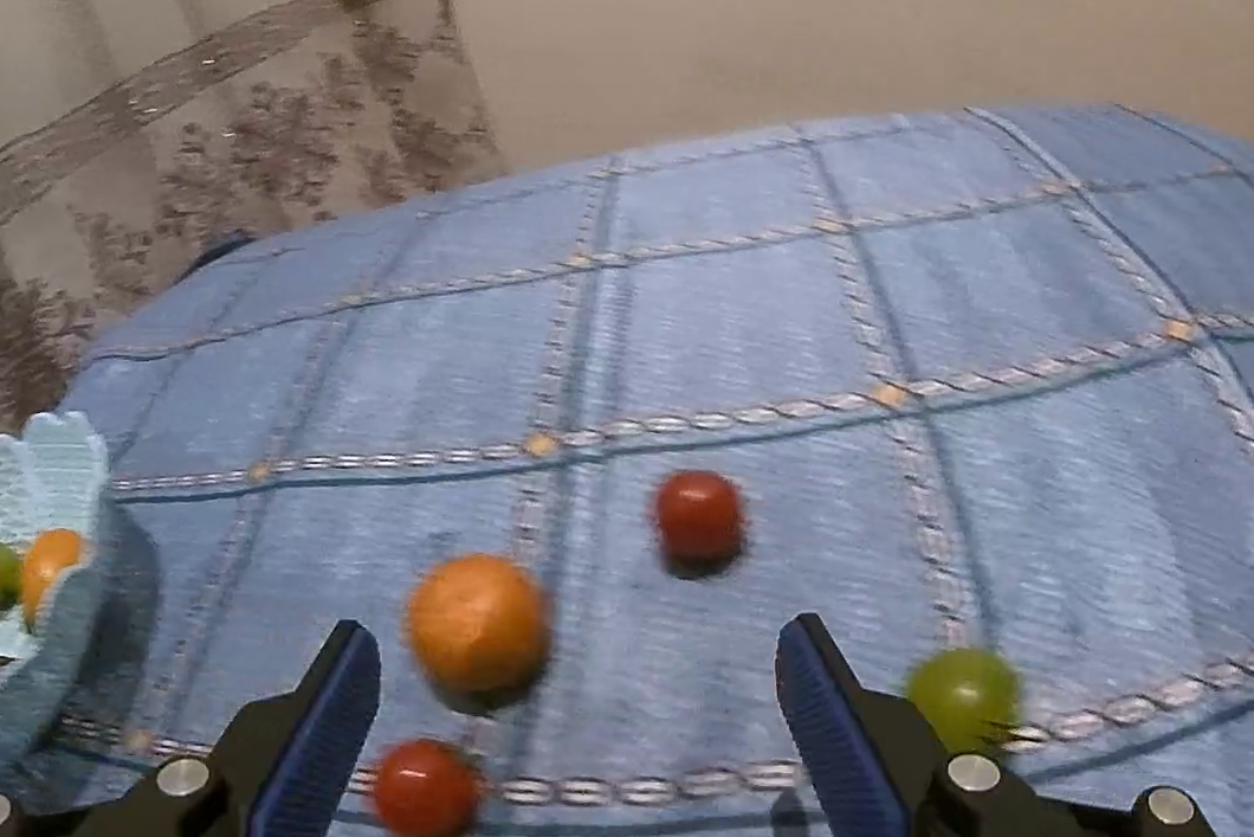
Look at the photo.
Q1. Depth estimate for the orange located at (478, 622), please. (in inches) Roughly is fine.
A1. Somewhere near 7 inches.

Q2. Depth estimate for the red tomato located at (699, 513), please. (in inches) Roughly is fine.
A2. Somewhere near 8 inches.

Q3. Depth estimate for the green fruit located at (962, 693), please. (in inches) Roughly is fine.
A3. Somewhere near 5 inches.

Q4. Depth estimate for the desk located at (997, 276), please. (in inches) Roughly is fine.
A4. Somewhere near 10 inches.

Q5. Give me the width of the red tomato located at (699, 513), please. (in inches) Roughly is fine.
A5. 1 inch

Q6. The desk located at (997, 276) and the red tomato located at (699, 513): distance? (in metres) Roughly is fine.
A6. approx 0.18 metres

